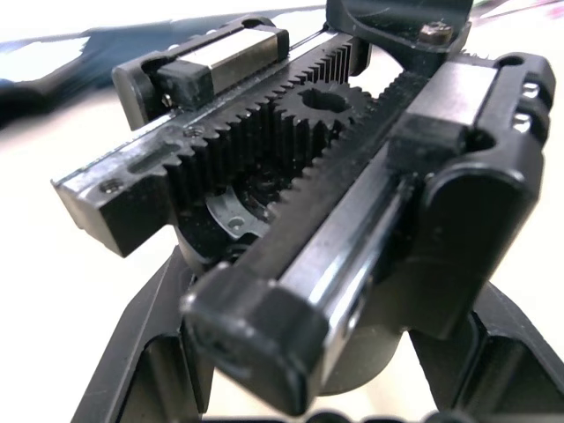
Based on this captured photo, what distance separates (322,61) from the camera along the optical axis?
7.7 cm

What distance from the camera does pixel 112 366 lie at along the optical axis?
0.056 metres

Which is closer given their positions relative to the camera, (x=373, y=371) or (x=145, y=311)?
(x=145, y=311)

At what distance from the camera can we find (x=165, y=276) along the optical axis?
69 mm

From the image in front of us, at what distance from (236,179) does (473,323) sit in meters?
0.051

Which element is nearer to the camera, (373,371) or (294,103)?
(294,103)

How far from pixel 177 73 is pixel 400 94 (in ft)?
0.139

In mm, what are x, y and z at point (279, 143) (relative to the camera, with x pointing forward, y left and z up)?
(67, 1, 13)

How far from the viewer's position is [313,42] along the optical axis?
81 mm

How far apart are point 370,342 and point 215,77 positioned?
6.4cm

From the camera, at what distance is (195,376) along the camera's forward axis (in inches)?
2.54

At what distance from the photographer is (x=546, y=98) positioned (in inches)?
2.39

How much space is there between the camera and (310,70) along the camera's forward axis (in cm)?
7.4

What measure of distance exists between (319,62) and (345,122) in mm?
22

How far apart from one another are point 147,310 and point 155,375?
0.037ft

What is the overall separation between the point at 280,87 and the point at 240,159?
1.7 centimetres

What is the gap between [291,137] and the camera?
2.59 inches

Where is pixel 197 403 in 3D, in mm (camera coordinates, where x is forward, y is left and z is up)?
(68, 17, -38)

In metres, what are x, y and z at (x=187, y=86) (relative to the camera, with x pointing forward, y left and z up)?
(0.061, 0.017, 0.022)

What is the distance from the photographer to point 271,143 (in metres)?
0.069
